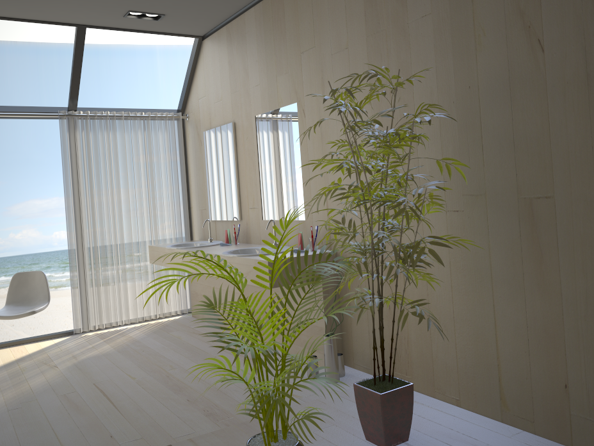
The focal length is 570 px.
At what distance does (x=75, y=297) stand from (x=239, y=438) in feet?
10.1

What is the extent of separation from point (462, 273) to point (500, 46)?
3.72ft

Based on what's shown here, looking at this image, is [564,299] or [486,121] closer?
[564,299]

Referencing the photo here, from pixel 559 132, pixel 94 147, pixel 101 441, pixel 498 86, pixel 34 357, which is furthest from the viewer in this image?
pixel 94 147

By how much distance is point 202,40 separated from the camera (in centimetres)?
540

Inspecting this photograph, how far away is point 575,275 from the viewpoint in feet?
7.86

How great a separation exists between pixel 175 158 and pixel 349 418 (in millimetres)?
3621

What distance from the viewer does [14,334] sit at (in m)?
14.4

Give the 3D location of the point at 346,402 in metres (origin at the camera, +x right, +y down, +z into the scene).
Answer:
(0.28, 1.00, 3.22)

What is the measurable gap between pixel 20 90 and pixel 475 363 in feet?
47.5

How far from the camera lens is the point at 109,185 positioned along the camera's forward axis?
217 inches

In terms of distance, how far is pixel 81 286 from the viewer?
5391 mm

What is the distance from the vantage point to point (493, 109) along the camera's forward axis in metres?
2.66

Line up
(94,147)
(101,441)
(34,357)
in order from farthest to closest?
(94,147)
(34,357)
(101,441)

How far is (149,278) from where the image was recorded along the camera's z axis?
5.74 m

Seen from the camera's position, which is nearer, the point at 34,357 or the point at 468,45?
the point at 468,45

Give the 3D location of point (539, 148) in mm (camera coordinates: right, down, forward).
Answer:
(1071, -330, 2477)

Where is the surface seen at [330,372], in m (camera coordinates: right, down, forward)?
(0.14, 0.61, 2.35)

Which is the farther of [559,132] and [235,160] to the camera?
[235,160]

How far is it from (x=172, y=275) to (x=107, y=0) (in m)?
2.91

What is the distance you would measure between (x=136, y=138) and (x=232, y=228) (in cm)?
142

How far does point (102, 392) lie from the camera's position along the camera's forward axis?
3709 mm

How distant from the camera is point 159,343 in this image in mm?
4856
